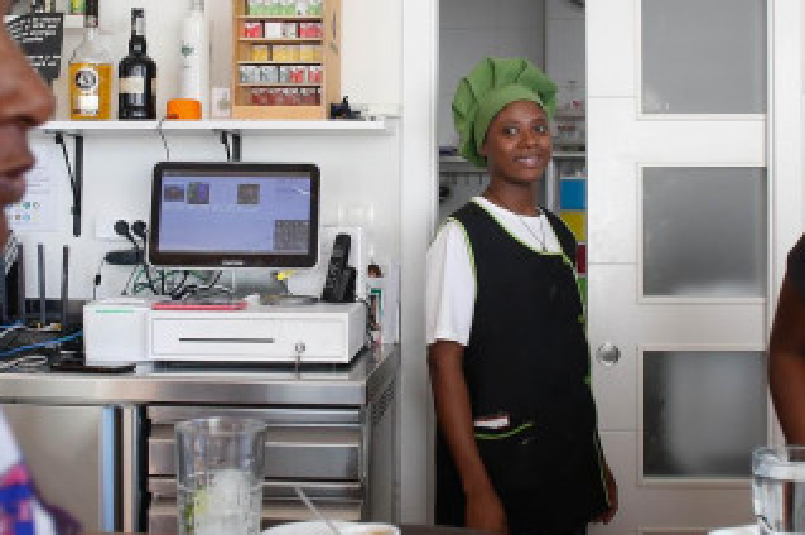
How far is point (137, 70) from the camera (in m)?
3.352
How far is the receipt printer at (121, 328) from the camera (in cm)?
290.2
